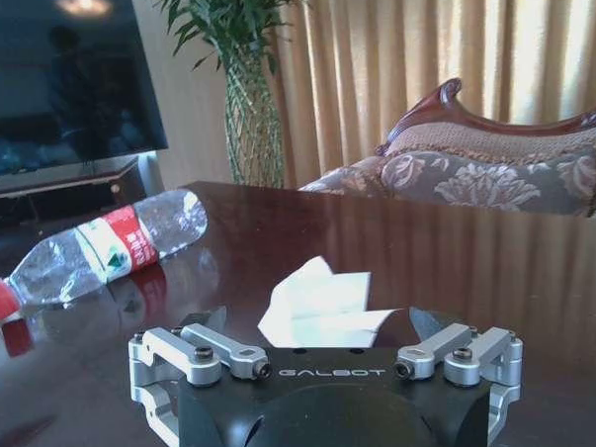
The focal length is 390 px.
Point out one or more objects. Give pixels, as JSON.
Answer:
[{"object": "wad", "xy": [320, 310]}, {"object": "bottle", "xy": [91, 251]}]

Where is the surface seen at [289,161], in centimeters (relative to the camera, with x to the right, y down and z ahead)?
(-6.4, -45.2, 283.2)

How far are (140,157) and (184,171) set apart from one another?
330 millimetres

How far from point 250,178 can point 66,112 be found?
1019 mm

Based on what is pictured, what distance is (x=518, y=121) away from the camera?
1838mm

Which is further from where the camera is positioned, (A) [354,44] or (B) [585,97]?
(A) [354,44]

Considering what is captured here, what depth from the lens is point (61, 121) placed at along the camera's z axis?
2.02 meters

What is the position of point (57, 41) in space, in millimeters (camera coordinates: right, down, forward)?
(-1201, -913, 1924)

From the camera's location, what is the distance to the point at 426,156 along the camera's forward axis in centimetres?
138.8

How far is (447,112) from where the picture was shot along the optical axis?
153.5cm

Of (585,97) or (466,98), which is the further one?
(466,98)

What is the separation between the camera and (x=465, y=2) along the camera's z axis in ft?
5.99

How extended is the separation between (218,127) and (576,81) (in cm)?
216.8

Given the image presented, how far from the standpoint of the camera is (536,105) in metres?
1.77

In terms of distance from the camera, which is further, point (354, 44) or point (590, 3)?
point (354, 44)

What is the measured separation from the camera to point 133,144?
7.285 ft

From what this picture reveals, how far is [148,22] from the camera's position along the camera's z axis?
2363 millimetres

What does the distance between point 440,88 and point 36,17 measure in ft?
6.28
